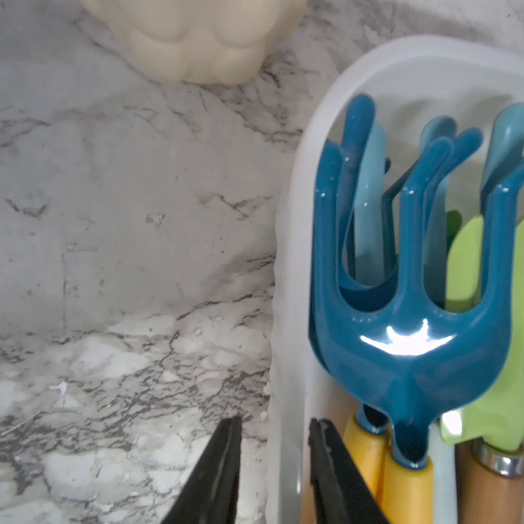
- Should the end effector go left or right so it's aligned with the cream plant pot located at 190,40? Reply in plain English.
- Aligning the TCP with the cream plant pot located at 190,40 requires a shift to the left.
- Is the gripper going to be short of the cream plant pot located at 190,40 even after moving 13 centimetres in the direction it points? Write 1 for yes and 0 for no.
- 0
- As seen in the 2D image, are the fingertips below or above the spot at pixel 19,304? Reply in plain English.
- The fingertips appear below the spot at pixel 19,304 in the 2D image.
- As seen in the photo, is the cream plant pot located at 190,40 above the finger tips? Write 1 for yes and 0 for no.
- 1.
